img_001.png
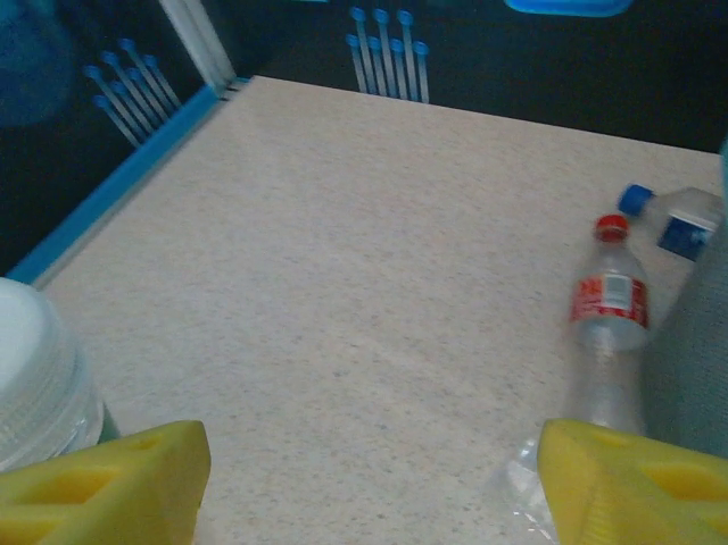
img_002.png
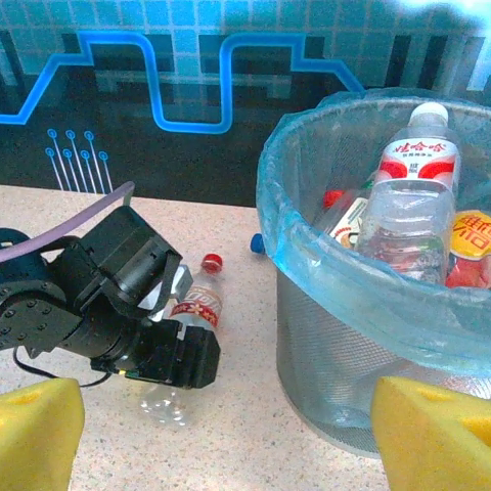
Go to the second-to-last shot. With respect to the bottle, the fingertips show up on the left side of the frame.
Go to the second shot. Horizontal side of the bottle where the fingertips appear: left
